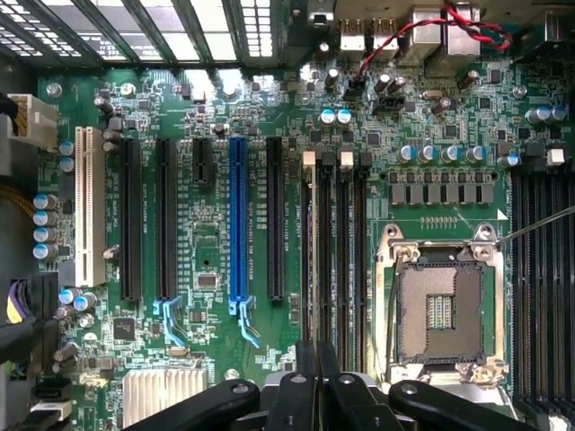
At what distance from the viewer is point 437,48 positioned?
0.612 feet

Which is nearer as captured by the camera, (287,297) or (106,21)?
(106,21)

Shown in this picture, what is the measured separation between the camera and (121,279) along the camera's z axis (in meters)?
0.19

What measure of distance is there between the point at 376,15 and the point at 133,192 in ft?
0.53

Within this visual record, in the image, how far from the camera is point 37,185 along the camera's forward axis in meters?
0.20

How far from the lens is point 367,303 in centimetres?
20.4

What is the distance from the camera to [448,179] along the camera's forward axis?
20.6 cm

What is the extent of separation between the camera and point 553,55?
207mm

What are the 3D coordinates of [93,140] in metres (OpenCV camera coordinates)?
(-0.103, -0.042, 0.188)

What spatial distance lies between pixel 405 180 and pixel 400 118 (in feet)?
0.12

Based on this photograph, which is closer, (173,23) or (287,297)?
(173,23)

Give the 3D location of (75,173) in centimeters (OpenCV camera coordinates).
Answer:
(-11.9, -2.6, 19.7)

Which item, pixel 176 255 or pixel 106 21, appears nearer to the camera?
pixel 106 21

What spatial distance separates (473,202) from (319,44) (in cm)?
12.7

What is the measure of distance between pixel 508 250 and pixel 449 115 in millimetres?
88

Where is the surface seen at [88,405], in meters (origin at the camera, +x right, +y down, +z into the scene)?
(-0.114, 0.107, 0.200)

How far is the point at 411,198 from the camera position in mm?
201

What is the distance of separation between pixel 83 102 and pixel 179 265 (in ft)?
0.36

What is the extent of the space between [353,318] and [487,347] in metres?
0.08

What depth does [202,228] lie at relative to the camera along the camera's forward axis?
8.01 inches

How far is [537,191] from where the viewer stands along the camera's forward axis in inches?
7.99
